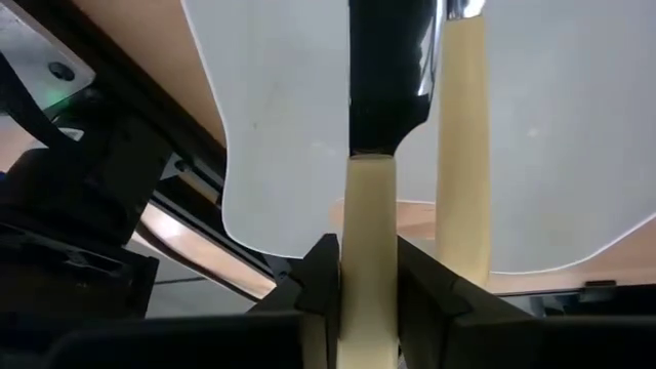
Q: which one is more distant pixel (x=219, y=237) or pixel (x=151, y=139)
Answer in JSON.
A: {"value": "pixel (x=219, y=237)"}
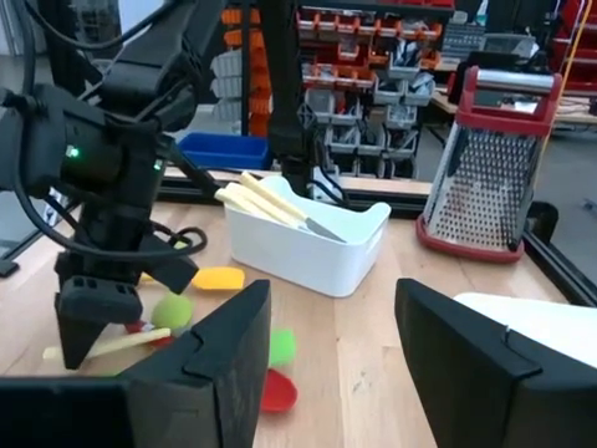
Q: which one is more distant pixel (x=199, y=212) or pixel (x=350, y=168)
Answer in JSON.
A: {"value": "pixel (x=350, y=168)"}
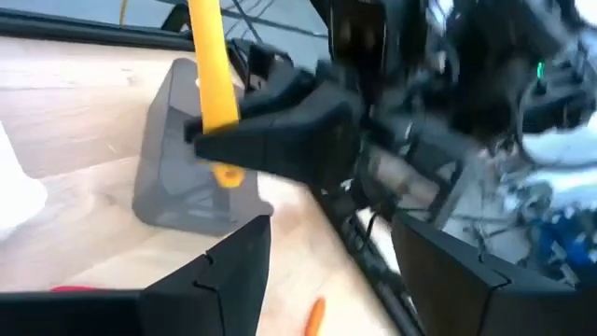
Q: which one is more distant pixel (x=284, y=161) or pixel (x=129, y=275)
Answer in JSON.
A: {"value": "pixel (x=129, y=275)"}
